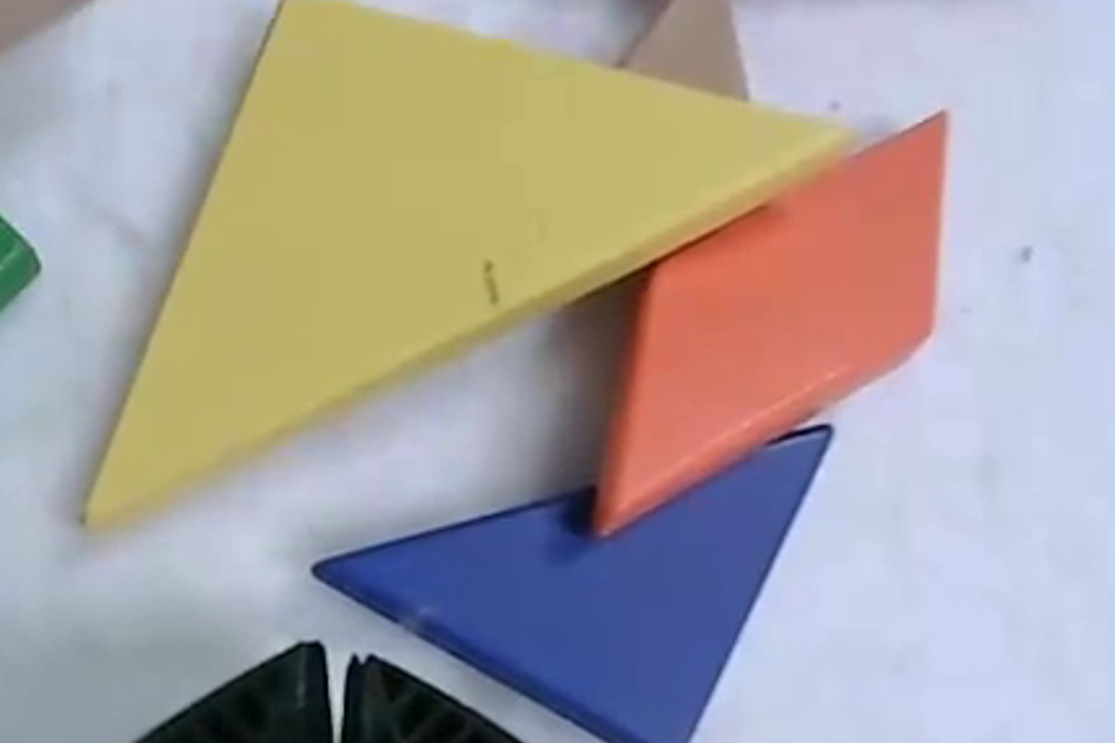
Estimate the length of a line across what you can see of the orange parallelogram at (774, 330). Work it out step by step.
True size ≈ 2.4 cm
Edge pixels: (718, 233), (820, 409)
Apparent size = √((820 - 718)² + (409 - 233)²) = 203 px
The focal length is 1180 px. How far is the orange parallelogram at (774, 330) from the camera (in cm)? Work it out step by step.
Distance = focal length · true size / apparent size = 1180 · 2.4 / 203 = 14.0 cm
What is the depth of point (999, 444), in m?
0.161
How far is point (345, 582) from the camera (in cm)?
13.8
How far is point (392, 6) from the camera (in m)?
0.154
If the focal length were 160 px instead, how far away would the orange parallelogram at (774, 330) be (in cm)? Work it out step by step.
Distance = focal length · true size / apparent size = 160 · 2.4 / 203 = 1.9 cm
